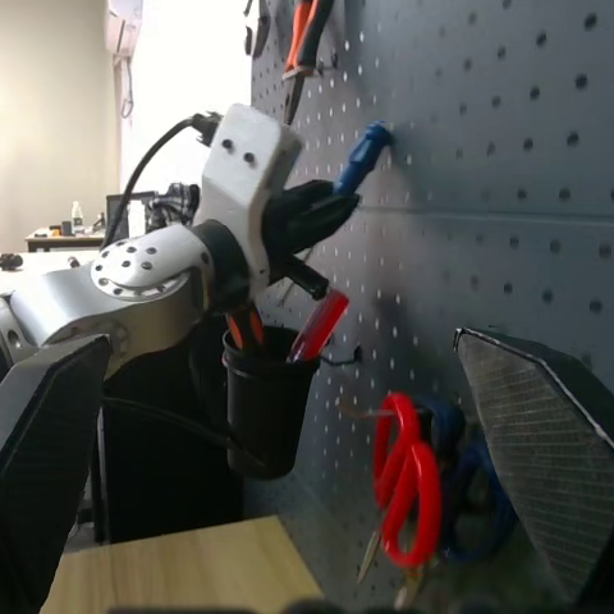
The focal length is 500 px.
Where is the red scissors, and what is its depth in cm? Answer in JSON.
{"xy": [406, 472], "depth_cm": 28.0}
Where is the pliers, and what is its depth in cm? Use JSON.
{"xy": [301, 64], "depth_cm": 41.4}
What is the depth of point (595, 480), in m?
0.066
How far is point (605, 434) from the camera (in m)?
0.065
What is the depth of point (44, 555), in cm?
7.1
